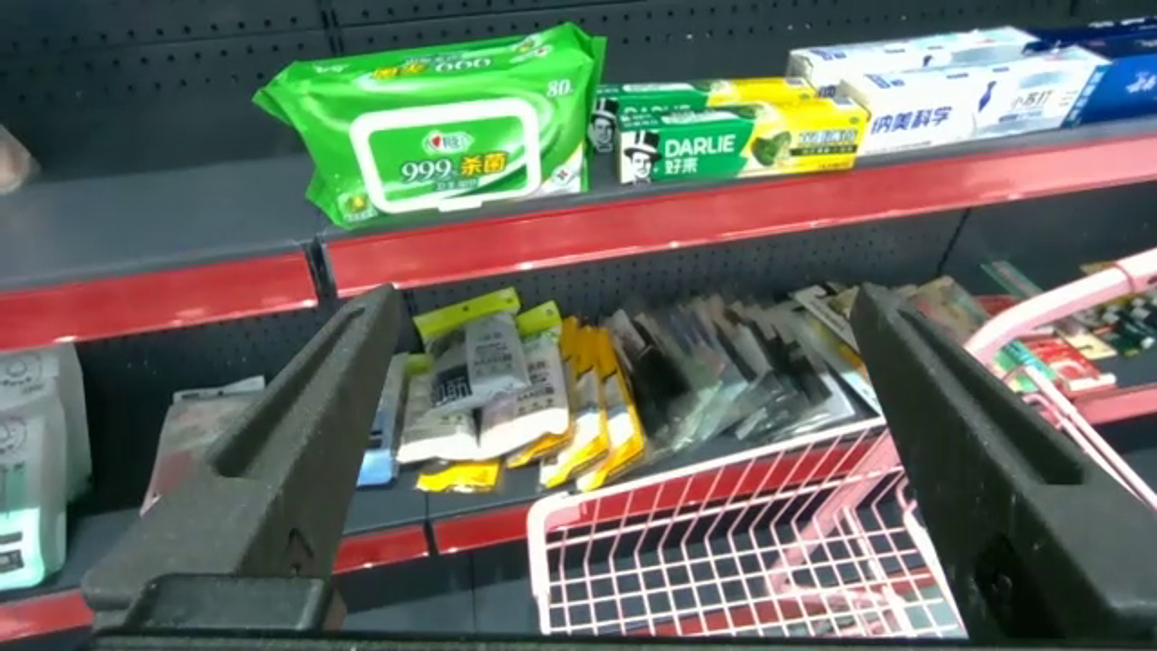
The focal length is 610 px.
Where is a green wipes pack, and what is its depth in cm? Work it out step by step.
Location: (443, 127)
Endpoints: (307, 147), (588, 107)
Apparent size = √((588 - 307)² + (147 - 107)²) = 284 px
True size ≈ 17.9 cm
Distance = focal length · true size / apparent size = 610 · 17.9 / 284 = 38.4 cm
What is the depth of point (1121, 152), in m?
0.530
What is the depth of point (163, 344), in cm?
82.4
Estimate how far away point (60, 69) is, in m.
0.579
